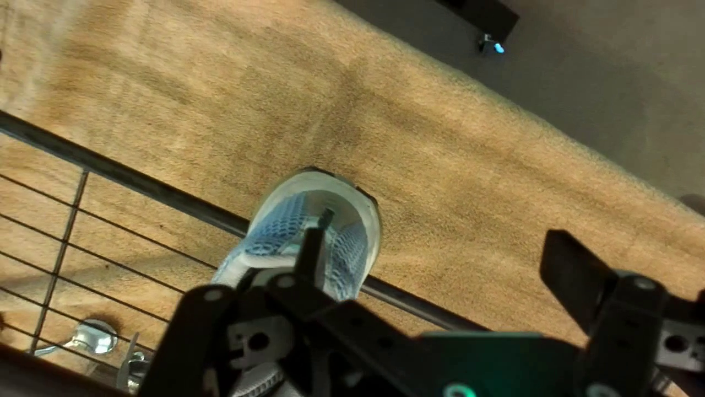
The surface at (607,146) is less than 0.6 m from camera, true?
No
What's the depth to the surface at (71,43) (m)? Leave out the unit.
0.396
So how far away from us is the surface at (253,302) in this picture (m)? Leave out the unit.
0.114
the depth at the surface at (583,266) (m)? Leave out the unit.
0.130
